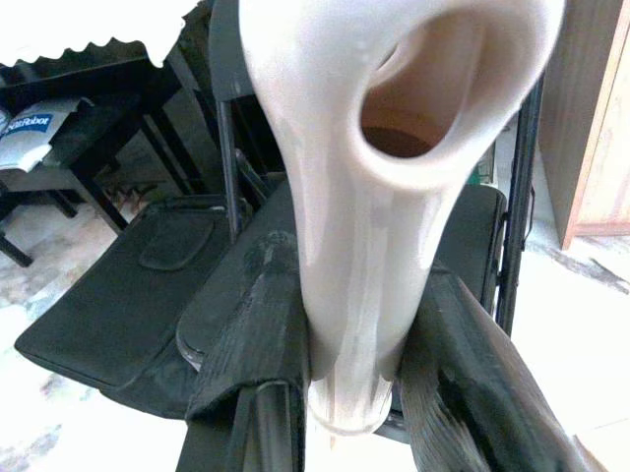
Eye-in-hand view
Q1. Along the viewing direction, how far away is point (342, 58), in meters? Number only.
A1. 0.049

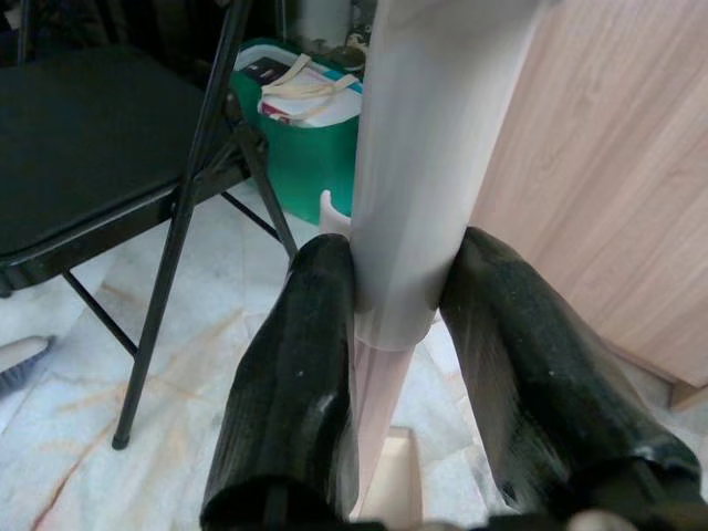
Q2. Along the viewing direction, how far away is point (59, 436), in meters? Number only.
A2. 0.704

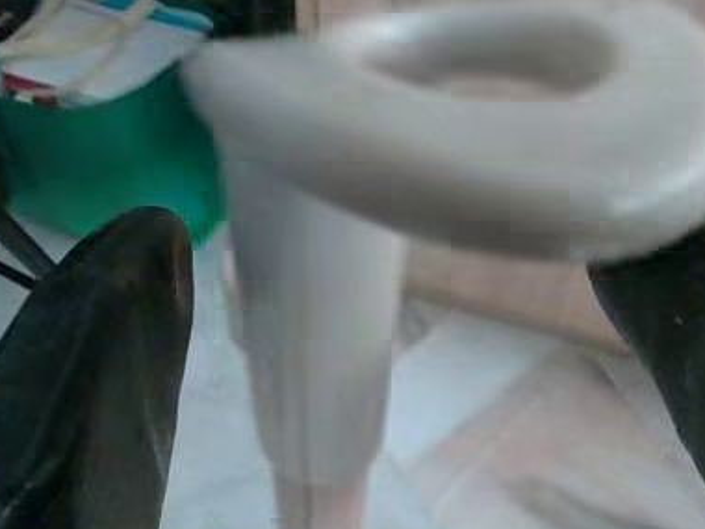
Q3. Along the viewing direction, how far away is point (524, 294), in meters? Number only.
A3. 0.837

